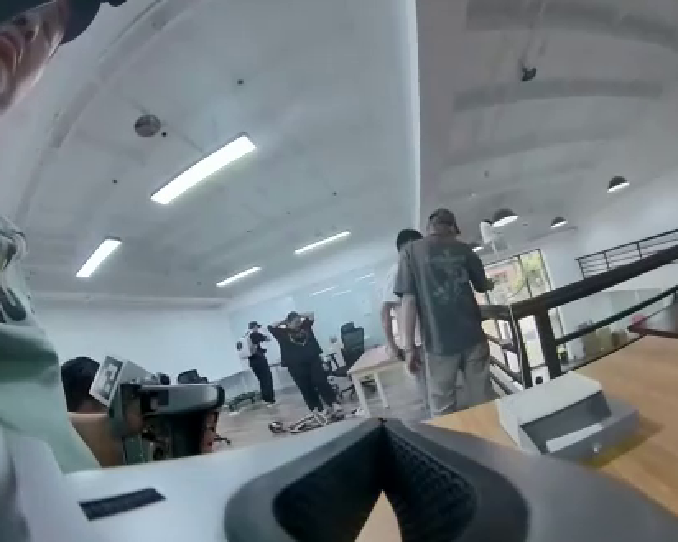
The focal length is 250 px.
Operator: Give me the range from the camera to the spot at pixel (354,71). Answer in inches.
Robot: 93.9 inches
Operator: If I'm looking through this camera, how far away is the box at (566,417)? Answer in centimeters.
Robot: 34.9 centimeters
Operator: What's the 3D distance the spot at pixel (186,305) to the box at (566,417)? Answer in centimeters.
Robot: 659.1 centimeters
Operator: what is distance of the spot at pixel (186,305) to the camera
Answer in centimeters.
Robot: 550.2 centimeters
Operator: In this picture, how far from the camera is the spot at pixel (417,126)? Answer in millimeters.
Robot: 1396 millimeters
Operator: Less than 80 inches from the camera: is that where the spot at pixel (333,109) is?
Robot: no
